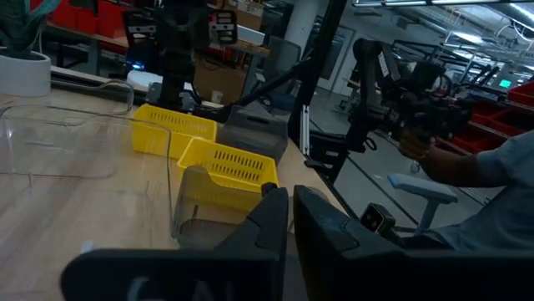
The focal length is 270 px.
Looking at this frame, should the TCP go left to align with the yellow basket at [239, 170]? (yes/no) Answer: Yes.
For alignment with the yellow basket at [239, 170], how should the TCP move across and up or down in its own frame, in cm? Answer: 6.7 cm to the left, 15.0 cm down.
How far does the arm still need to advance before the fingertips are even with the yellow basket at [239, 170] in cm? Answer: 37.4 cm.
